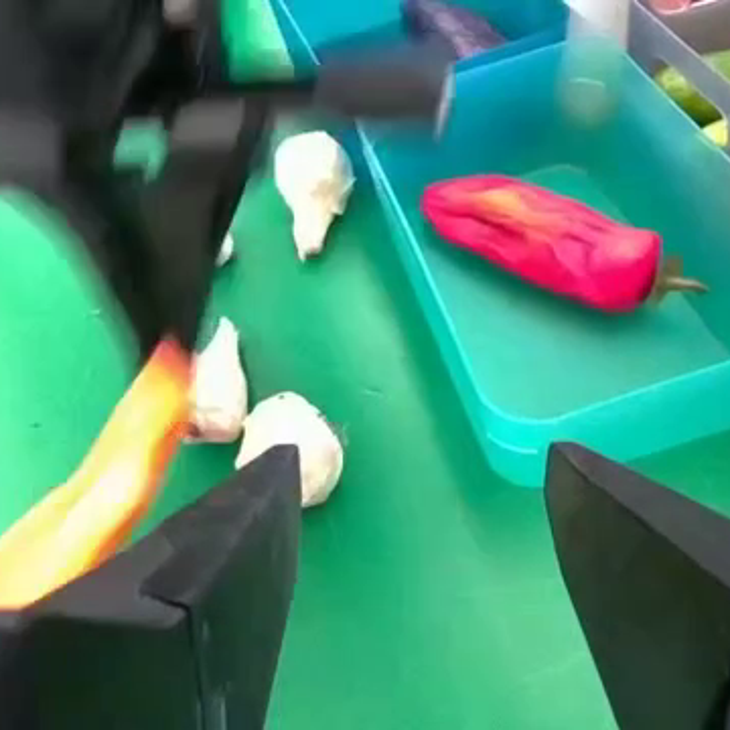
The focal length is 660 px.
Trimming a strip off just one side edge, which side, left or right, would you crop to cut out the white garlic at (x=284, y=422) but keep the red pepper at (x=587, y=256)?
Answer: left
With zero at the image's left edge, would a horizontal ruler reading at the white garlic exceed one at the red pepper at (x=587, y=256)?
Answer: no
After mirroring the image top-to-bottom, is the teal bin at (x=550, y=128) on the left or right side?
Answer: right
